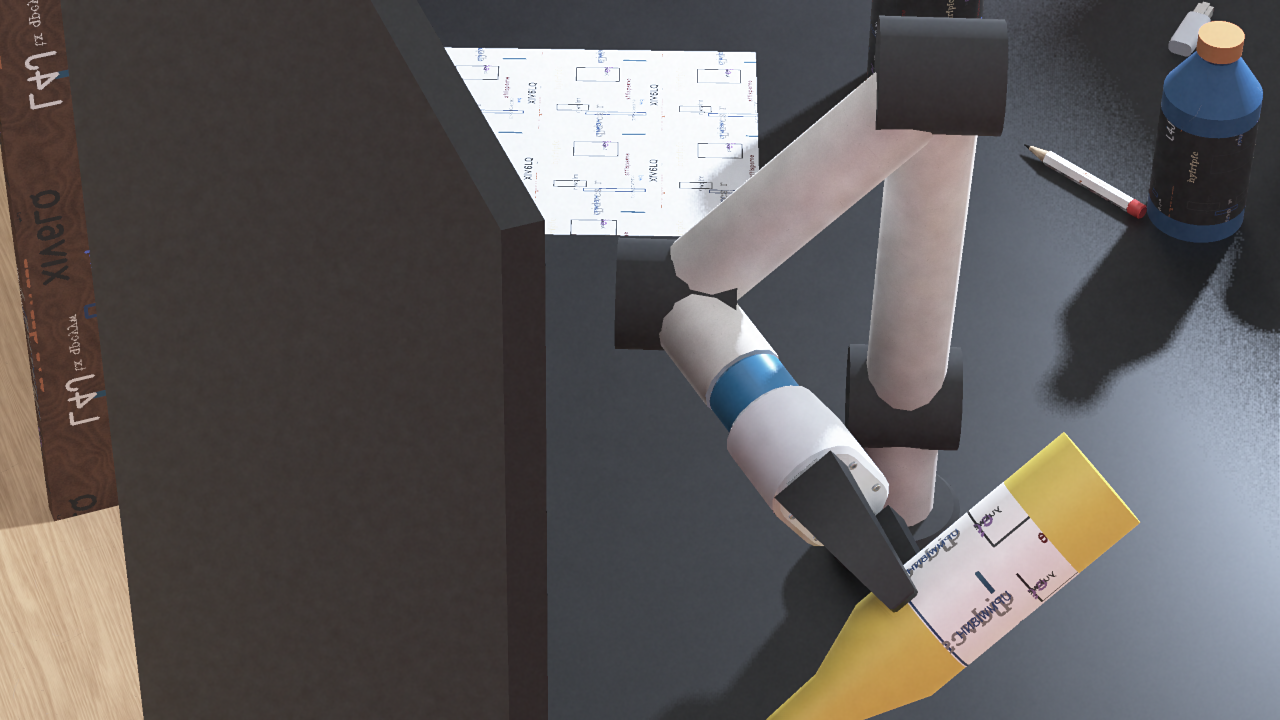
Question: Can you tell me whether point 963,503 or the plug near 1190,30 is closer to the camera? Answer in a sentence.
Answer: Of point 963,503 and the plug near 1190,30, the shallower in depth is point 963,503.

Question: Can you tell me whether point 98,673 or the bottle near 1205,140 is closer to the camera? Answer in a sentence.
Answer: Of point 98,673 and the bottle near 1205,140, the shallower in depth is the bottle near 1205,140.

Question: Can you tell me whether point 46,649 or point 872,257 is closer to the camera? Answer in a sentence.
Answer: Of point 46,649 and point 872,257, the shallower in depth is point 872,257.

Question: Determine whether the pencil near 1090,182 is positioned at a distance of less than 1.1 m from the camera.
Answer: No

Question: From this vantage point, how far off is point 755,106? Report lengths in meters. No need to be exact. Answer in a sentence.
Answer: Point 755,106 sits 2.5 m from the camera.

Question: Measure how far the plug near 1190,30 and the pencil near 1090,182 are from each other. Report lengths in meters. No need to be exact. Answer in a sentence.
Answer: The distance separating the plug near 1190,30 and the pencil near 1090,182 is roughly 0.2 m.

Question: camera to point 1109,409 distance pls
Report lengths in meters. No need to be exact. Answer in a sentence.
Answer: In this image, the depth of point 1109,409 is roughly 2.3 m.

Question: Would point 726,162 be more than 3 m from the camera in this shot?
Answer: No

